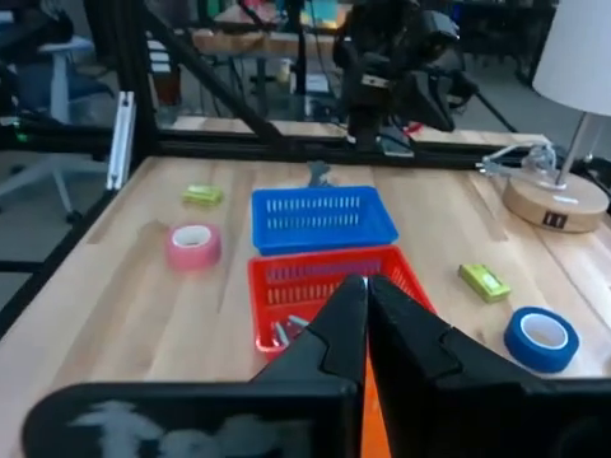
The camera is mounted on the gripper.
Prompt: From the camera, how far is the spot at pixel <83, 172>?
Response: It's roughly 228.3 cm from the lens.

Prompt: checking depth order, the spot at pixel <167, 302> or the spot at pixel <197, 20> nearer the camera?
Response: The nearer one is the spot at pixel <167, 302>.

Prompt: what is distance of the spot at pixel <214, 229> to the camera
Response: About 49.8 cm.

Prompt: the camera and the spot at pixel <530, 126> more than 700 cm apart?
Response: no

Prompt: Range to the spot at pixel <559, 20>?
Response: 47.5 cm or so.

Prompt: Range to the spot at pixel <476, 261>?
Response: Its depth is about 49.7 cm.

